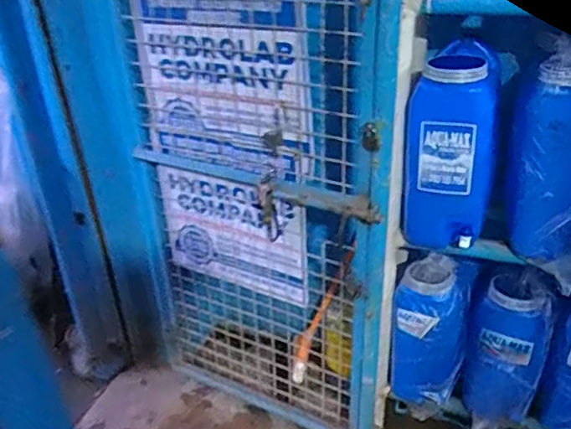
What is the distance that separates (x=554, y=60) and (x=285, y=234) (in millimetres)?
710

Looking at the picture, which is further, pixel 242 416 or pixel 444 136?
pixel 242 416

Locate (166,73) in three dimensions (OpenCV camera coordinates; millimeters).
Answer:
(-292, -345, 1330)

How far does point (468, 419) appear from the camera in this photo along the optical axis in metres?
1.524

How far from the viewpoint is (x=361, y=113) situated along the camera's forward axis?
110.5 cm

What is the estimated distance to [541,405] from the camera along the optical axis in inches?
57.64

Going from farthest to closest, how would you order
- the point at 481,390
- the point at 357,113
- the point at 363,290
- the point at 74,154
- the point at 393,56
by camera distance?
1. the point at 74,154
2. the point at 481,390
3. the point at 363,290
4. the point at 357,113
5. the point at 393,56

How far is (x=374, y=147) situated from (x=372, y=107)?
0.277ft

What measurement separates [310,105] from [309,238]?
34.1 cm

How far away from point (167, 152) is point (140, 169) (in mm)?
151

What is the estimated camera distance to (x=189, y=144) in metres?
1.403

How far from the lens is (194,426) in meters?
1.772

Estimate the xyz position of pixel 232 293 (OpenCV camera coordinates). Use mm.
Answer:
(-157, 234, 1606)

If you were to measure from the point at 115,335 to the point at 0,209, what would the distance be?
703mm

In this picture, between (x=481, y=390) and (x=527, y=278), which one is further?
(x=481, y=390)

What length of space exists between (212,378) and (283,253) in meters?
0.670

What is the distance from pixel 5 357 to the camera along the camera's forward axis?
560mm

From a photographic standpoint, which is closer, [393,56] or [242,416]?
[393,56]

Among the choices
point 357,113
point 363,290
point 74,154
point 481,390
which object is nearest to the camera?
point 357,113

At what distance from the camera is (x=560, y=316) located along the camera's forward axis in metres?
1.360

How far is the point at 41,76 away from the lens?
160.3 centimetres

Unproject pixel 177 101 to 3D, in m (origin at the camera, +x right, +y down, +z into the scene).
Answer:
(-0.271, -0.284, 1.370)

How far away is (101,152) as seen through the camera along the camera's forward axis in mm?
1670
